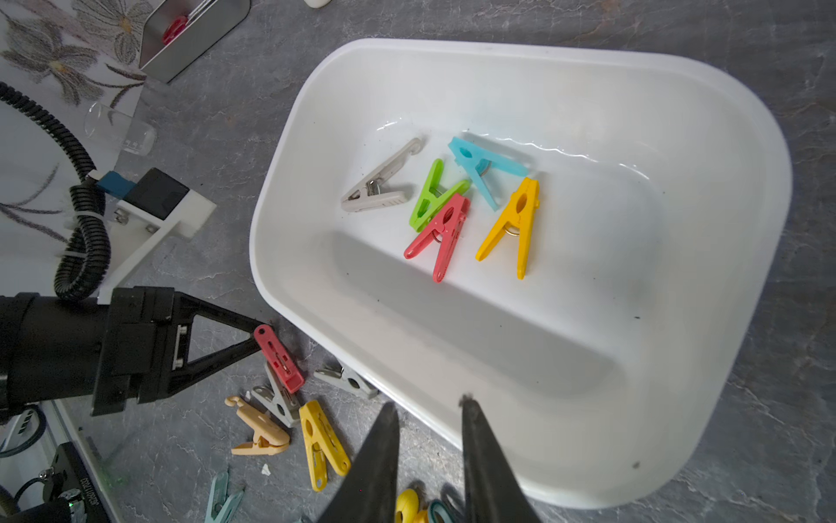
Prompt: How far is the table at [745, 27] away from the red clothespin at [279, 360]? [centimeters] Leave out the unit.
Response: 35.6

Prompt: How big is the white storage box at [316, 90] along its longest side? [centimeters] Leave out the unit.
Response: 24.3

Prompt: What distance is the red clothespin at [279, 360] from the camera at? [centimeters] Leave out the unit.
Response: 24.1

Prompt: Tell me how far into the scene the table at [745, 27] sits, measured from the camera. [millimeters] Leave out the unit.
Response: 153

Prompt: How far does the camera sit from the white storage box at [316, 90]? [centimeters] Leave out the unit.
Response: 19.7

